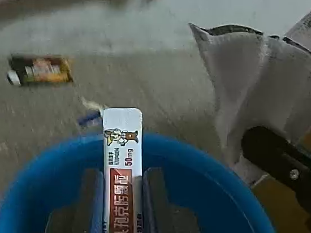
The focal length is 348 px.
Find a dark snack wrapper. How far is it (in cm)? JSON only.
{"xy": [41, 68], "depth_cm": 118.0}
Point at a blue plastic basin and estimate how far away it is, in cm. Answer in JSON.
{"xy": [26, 213], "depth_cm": 31.0}
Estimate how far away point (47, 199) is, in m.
0.347
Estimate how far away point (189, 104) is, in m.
1.262
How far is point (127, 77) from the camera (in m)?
1.288
